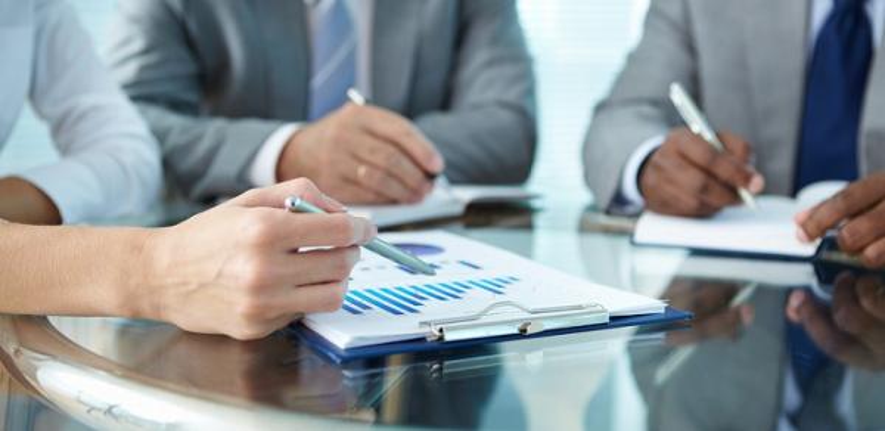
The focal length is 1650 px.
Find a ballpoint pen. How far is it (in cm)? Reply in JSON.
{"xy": [370, 244], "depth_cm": 94.2}
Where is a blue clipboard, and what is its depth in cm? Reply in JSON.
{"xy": [468, 343], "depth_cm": 91.4}
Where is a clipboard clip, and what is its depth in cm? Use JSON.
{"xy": [514, 321], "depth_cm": 92.5}
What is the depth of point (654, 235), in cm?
131.4
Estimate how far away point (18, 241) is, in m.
0.993
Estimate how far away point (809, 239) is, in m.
1.226
